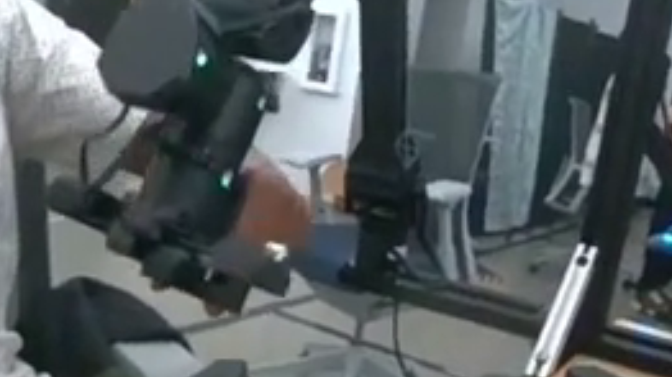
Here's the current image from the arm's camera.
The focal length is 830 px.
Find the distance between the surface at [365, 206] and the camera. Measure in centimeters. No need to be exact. approximately 103 cm
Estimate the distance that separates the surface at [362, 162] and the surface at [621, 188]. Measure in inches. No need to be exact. approximately 12 in
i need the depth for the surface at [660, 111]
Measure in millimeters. approximately 842 mm
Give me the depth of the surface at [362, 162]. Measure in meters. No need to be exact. approximately 0.98 m
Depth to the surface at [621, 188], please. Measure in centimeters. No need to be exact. approximately 85 cm
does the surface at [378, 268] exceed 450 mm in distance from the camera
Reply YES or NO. YES
